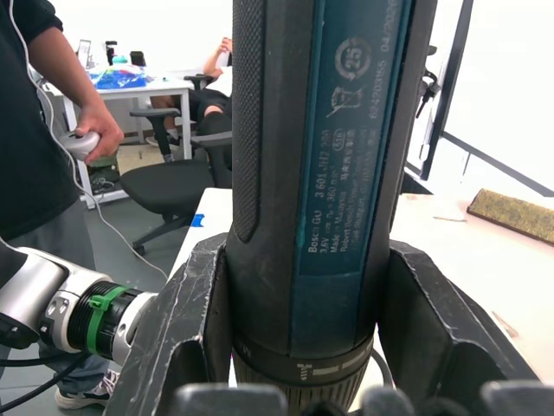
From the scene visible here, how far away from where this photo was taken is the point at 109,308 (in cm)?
25.8

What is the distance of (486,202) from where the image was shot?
59.7cm

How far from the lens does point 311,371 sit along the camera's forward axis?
0.248ft

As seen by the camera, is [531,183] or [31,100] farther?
[531,183]

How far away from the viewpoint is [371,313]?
7.8cm

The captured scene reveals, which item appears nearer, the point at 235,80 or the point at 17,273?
the point at 235,80

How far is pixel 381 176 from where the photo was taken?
62mm

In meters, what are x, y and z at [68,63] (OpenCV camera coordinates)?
(-0.401, -0.275, 0.640)

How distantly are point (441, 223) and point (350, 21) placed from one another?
0.59 meters

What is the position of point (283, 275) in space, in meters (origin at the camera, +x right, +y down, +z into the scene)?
(0.001, 0.013, 0.067)

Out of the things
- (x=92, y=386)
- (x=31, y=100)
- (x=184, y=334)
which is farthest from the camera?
(x=92, y=386)

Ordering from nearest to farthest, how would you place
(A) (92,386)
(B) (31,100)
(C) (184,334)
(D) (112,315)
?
(C) (184,334), (D) (112,315), (B) (31,100), (A) (92,386)

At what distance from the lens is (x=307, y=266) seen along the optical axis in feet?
0.21

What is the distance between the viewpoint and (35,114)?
0.61 metres

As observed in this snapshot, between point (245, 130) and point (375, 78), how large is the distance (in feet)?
0.08

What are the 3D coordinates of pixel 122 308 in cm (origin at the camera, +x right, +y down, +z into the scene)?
(-11.9, 7.6, 25.7)

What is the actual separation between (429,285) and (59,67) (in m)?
0.77

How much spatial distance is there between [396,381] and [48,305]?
0.924ft

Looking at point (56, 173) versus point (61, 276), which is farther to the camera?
point (56, 173)

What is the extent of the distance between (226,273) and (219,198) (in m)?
0.57

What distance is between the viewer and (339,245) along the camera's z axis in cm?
6.5

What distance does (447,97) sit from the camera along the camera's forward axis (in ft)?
4.35

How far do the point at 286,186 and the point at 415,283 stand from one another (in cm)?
3.2
